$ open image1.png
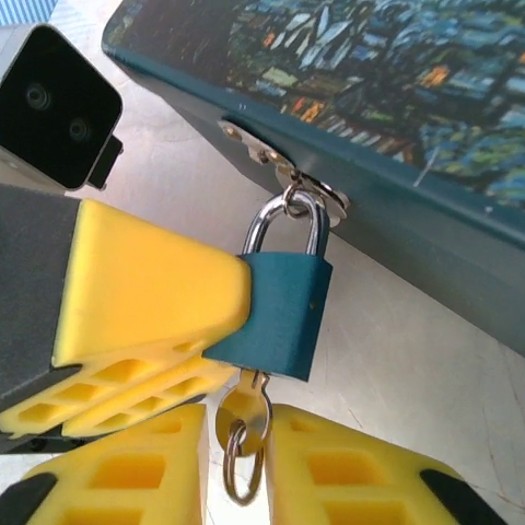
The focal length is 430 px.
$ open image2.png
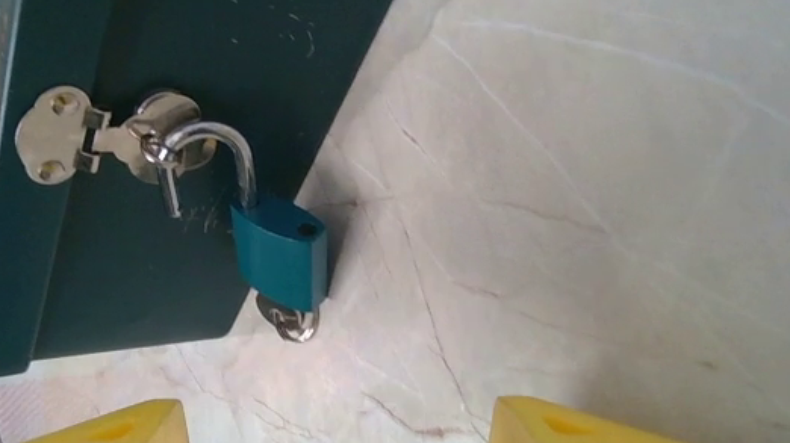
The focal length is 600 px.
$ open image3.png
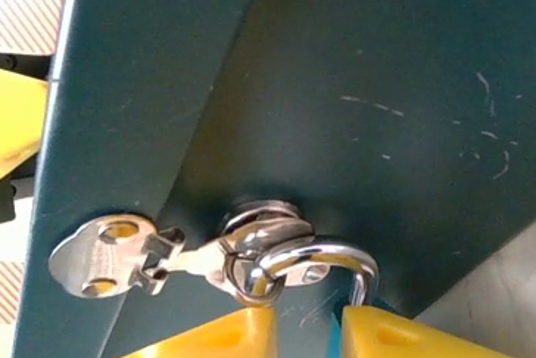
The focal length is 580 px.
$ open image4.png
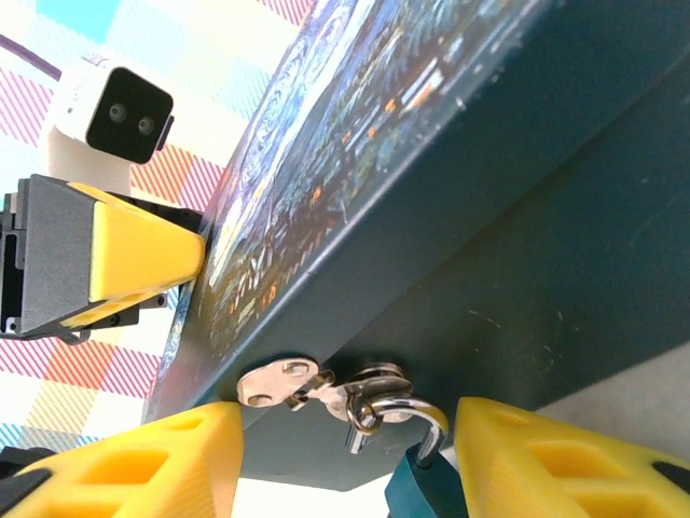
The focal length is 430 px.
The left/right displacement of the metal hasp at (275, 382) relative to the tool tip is 14 millimeters left.
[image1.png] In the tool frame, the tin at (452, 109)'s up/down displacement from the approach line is 65 millimeters up.
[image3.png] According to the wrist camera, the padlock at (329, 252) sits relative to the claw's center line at 16 millimeters up.
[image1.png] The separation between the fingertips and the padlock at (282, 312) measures 29 millimeters.
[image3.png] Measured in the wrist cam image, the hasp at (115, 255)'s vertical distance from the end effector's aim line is 21 millimeters up.
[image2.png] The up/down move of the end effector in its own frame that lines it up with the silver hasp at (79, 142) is 32 millimeters up.
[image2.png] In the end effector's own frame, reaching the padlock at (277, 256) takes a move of 13 millimeters left, 1 millimeter up and 50 millimeters forward.
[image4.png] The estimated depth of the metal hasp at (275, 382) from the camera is 85 millimeters.
